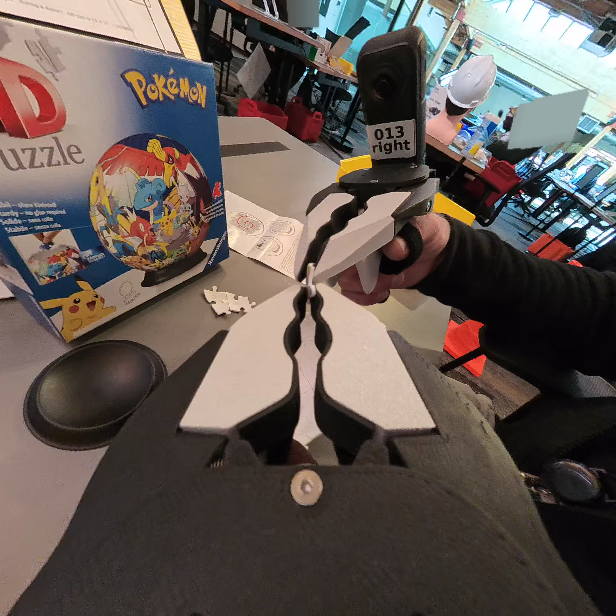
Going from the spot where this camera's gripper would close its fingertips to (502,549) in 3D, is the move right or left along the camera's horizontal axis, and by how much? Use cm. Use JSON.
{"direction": "right", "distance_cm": 3.1}

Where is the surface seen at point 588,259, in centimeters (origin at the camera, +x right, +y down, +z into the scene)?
(248.4, -43.0, 228.8)

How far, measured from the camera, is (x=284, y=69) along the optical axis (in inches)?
106.52

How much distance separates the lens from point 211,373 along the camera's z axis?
0.08m

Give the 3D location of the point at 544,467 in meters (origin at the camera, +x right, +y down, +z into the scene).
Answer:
(0.196, 0.133, 0.215)

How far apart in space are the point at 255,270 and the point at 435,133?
5.666 feet

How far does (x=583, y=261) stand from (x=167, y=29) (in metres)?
3.43

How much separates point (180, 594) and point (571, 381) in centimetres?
46.5

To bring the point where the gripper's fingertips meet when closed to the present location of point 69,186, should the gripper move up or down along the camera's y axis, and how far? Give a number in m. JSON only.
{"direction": "up", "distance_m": 0.072}

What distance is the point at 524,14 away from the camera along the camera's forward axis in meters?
4.59

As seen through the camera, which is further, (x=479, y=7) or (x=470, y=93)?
(x=479, y=7)

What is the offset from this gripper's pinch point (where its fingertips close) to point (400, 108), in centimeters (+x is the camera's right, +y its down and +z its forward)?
(6.8, -13.6, 4.6)

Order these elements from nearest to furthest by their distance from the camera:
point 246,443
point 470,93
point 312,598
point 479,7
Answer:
point 312,598
point 246,443
point 470,93
point 479,7

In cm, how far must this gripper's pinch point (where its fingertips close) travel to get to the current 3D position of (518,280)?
28.3

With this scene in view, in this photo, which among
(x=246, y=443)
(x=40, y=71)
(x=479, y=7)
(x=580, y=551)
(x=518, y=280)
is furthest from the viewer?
(x=479, y=7)

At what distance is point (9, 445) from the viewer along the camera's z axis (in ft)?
0.57

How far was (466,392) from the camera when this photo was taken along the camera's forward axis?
1.218 ft

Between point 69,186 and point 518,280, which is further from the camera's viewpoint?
point 518,280

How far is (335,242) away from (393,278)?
0.322 ft

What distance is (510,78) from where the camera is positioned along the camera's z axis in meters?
4.90

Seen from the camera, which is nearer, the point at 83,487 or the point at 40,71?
the point at 40,71

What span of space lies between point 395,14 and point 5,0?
19.053 feet

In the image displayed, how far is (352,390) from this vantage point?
0.236 feet

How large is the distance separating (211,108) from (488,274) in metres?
0.33

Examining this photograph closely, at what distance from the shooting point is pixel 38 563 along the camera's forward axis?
0.482 feet

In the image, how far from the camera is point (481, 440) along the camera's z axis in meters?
0.06

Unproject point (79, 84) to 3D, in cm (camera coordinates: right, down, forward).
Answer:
(-14.2, -13.8, 16.0)
